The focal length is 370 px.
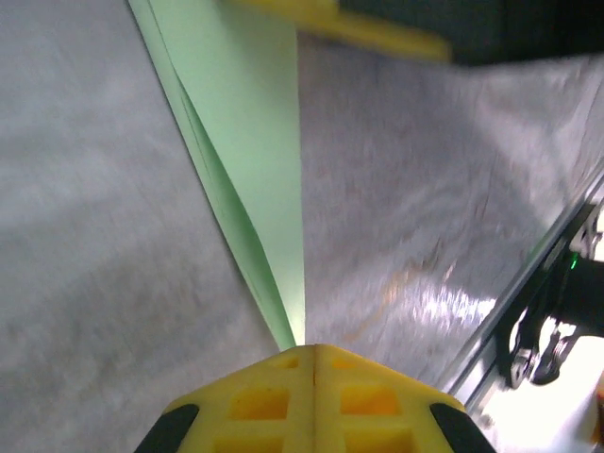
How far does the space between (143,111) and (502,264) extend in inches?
9.51

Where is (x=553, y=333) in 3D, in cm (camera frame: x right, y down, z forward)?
(20.2, 8.7, 30.0)

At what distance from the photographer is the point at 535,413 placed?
361 mm

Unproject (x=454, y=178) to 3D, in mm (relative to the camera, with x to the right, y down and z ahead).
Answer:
(76, -25, 189)

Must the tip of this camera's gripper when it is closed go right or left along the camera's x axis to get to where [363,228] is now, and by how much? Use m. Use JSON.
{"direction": "right", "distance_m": 0.022}

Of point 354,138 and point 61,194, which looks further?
point 354,138

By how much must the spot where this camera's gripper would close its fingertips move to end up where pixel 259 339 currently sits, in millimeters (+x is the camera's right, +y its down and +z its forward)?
(-17, 3, 32)

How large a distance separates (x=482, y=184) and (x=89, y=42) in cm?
19.8

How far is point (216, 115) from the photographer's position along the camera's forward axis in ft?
0.333

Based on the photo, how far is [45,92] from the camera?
77mm

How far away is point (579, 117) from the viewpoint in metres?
0.302

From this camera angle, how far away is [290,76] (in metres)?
0.115

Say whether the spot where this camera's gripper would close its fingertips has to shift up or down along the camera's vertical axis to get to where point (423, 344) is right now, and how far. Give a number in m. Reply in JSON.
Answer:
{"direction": "down", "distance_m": 0.028}

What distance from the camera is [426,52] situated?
84mm

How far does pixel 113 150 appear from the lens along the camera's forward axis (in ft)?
0.285

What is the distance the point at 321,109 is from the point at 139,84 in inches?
2.32

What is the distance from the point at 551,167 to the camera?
0.279m

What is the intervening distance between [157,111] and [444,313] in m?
0.180

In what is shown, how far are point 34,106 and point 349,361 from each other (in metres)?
0.085

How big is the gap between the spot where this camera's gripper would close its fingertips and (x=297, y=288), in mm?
41

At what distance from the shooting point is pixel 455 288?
210mm

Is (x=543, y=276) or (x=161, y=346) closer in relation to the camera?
(x=161, y=346)

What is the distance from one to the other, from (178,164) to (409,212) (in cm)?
10.8

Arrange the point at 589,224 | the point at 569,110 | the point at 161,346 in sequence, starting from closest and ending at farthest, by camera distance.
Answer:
the point at 161,346
the point at 569,110
the point at 589,224

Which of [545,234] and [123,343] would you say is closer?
[123,343]

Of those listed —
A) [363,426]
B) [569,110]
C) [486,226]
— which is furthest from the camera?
[569,110]

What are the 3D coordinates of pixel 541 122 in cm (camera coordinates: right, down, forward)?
(16.1, -7.2, 25.2)
